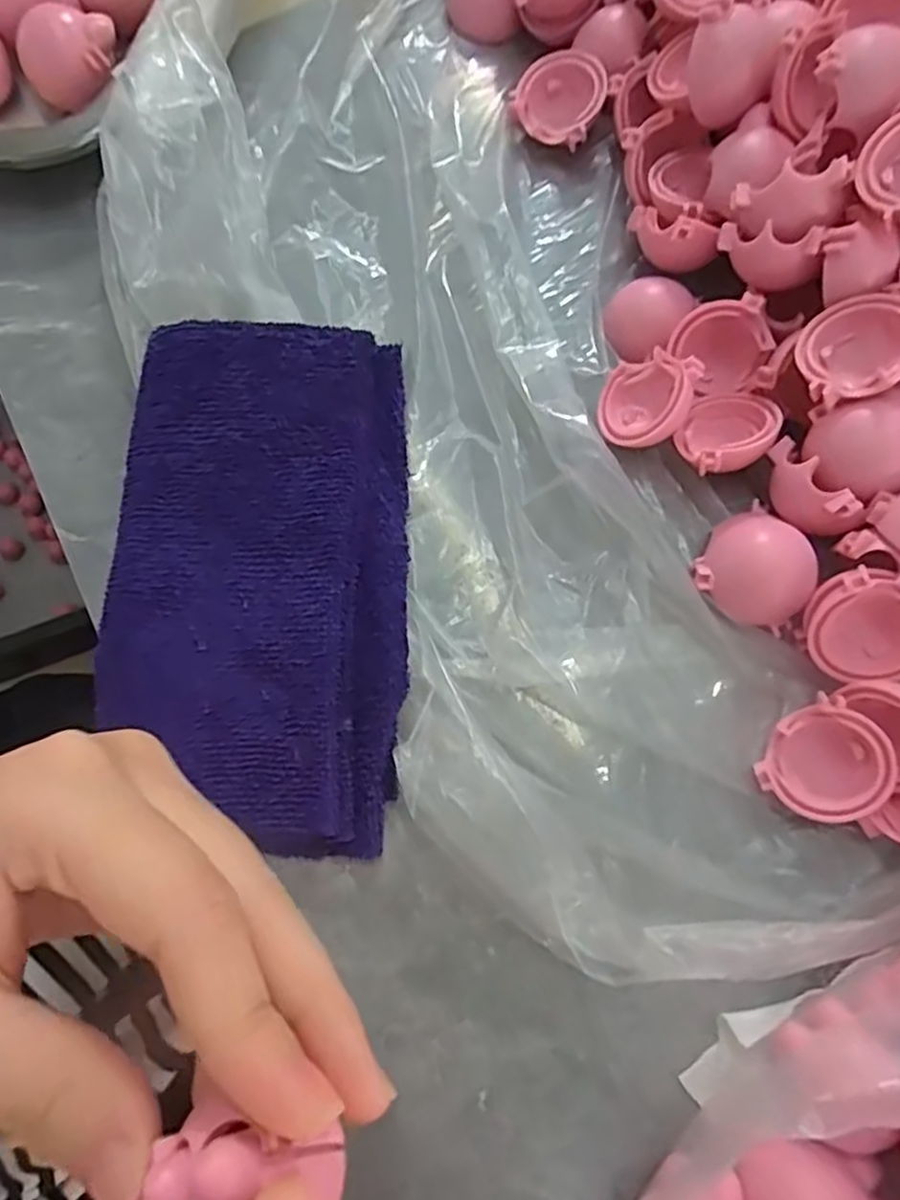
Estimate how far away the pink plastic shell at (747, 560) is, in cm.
19.9
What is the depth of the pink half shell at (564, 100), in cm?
24.1
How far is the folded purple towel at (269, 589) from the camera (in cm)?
20.0
